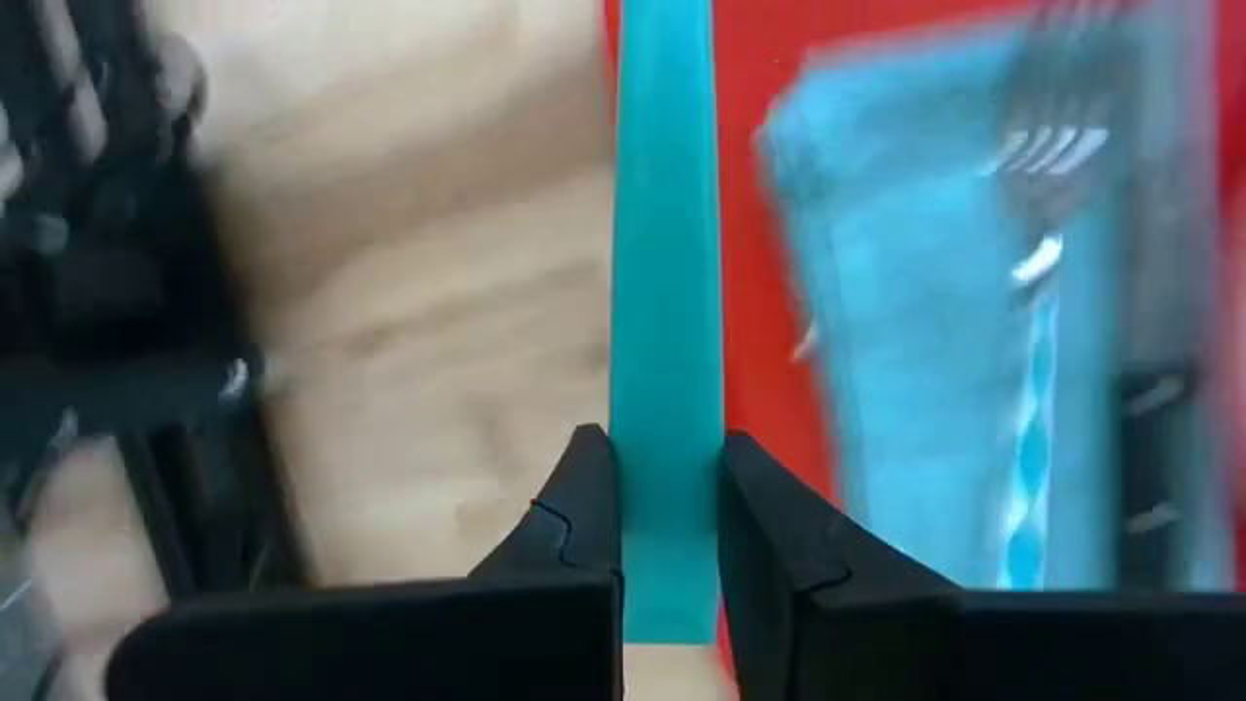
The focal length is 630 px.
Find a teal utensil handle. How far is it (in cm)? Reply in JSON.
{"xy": [668, 265], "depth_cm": 9.6}
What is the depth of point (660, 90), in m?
0.09
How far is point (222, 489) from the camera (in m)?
0.28
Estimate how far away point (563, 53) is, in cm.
24.8
